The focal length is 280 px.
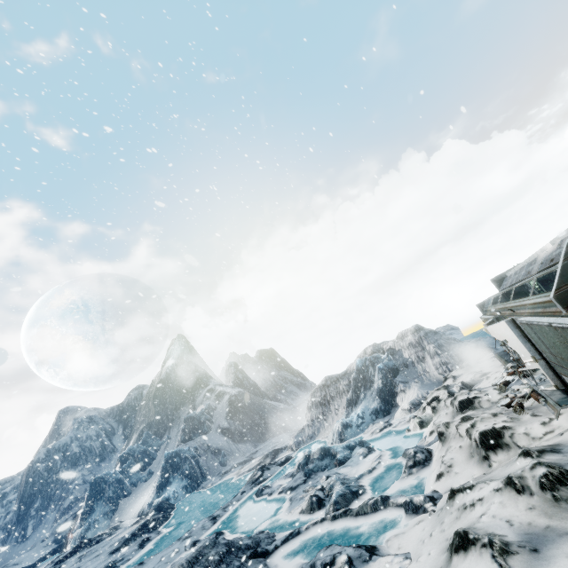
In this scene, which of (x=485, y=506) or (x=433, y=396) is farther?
(x=433, y=396)

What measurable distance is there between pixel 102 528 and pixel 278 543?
43543mm

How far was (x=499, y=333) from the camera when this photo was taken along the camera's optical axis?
36.5 ft

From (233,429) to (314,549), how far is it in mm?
42743

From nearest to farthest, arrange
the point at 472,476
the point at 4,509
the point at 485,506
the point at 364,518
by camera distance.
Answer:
the point at 485,506, the point at 472,476, the point at 364,518, the point at 4,509

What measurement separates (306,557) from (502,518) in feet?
25.4

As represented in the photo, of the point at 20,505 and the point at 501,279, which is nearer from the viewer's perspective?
the point at 501,279

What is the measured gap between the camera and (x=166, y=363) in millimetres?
78000

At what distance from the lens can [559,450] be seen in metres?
7.00

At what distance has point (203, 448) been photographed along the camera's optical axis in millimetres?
46188

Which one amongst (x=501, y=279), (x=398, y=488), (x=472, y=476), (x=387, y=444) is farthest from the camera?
(x=501, y=279)

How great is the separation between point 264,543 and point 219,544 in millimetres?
1872

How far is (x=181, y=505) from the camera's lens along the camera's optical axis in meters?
34.0

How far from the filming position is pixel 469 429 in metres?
10.4

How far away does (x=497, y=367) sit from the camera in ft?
58.0

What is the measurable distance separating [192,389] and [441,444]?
6335 cm

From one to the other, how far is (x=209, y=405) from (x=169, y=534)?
112 feet

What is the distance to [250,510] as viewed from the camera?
19078mm

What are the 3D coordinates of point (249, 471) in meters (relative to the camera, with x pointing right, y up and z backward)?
(-3.75, -20.61, -31.19)

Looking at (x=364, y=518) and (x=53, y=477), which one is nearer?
(x=364, y=518)

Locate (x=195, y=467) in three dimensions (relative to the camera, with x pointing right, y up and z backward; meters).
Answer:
(-12.81, -26.58, -41.19)

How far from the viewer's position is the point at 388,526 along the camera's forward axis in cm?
977

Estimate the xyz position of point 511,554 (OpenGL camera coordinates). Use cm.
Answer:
(394, -468, -491)
